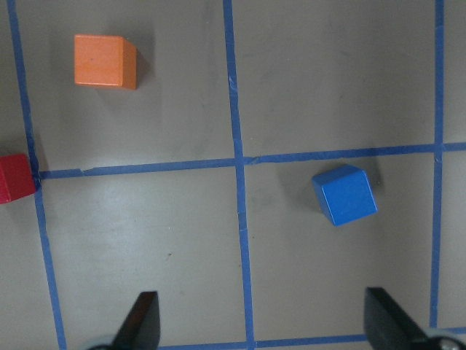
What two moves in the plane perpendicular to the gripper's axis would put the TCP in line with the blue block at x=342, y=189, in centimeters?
The sideways and vertical offset from the gripper's axis to the blue block at x=342, y=189 is 10.1 cm to the right and 2.1 cm up.
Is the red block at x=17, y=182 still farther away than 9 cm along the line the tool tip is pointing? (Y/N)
Y
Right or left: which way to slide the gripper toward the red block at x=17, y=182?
To grasp the red block at x=17, y=182, the jaws have to slide left.
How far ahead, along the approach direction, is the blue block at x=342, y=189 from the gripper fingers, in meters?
The gripper's remaining advance to be level with the blue block at x=342, y=189 is 0.200 m.
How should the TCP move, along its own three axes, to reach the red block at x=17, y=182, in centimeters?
In gripper coordinates, the offset from the fingertips to the red block at x=17, y=182 is 25.4 cm to the left, 2.5 cm up and 21.9 cm forward.
